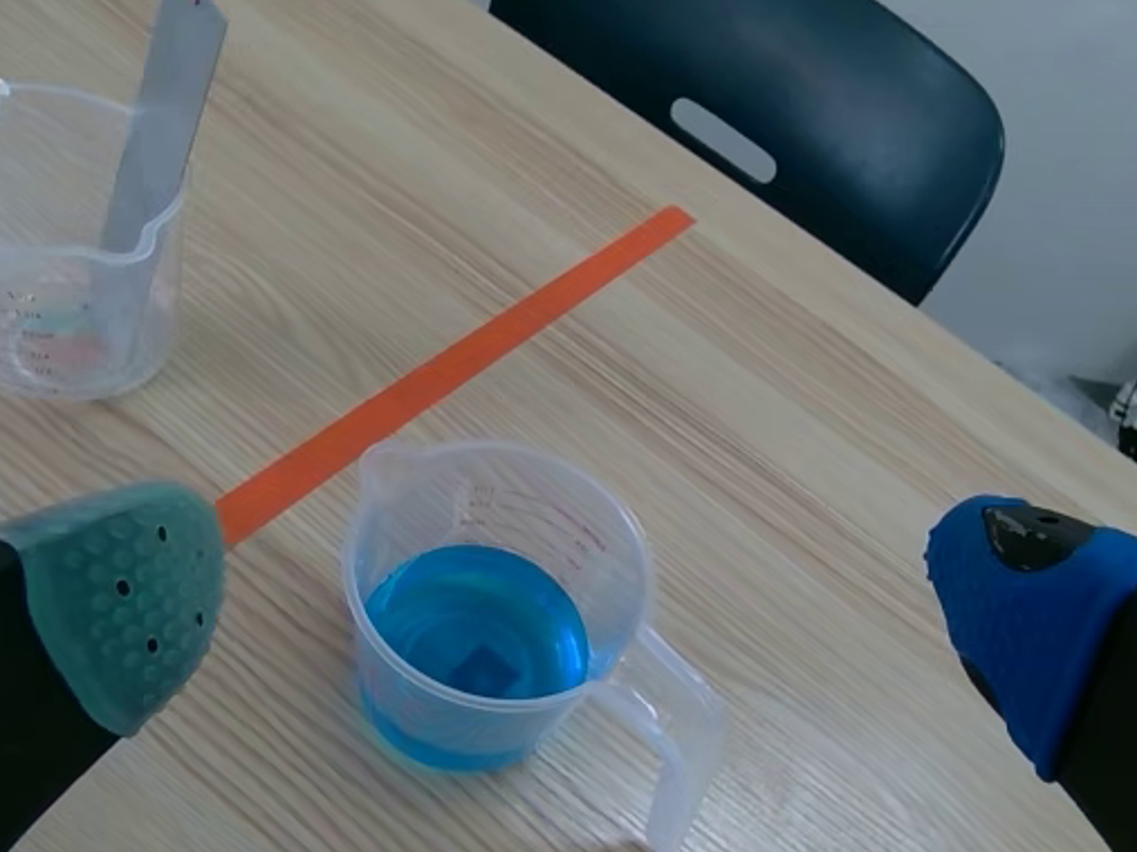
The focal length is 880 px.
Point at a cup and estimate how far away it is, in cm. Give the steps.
Pixel: (503, 505)
Edge pixels: (475, 770), (594, 479)
Span in the image = √((594 − 475)² + (770 − 479)²) = 314 px
Physical span ≈ 10.2 cm
Depth = focal length × physical span / span in the image = 880 × 10.2 / 314 = 28.6 cm
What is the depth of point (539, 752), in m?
0.320
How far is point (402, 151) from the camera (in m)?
0.494
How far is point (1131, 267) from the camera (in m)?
1.472
